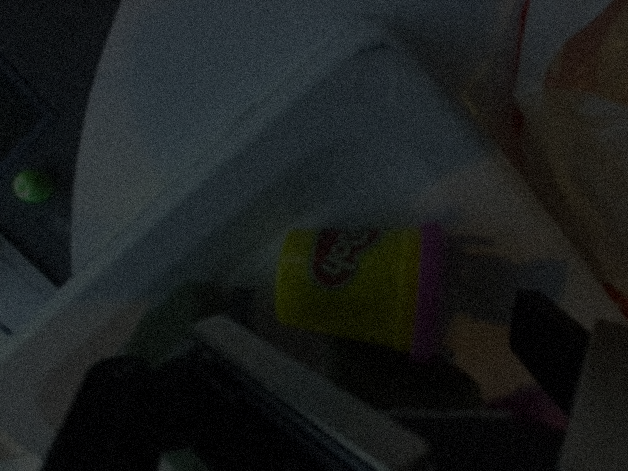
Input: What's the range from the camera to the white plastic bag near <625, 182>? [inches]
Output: 9.9 inches.
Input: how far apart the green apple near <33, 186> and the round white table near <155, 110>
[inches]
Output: 38.0 inches.
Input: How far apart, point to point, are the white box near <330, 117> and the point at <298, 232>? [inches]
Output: 1.7 inches.
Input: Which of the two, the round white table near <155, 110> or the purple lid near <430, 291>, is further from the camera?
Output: The round white table.
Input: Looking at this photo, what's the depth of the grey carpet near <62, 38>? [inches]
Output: 43.4 inches.
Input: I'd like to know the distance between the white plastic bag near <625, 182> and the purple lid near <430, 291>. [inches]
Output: 6.3 inches.
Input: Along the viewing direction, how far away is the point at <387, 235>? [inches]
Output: 6.7 inches.
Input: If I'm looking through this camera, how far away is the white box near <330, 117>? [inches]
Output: 6.9 inches.
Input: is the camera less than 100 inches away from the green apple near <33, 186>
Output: Yes.
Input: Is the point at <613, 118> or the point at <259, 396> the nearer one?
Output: The point at <259, 396>.
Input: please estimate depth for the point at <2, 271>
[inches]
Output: 50.0 inches.
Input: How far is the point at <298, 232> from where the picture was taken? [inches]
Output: 7.1 inches.
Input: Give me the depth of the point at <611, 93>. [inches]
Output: 12.5 inches.
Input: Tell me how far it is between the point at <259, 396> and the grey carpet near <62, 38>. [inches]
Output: 49.8 inches.
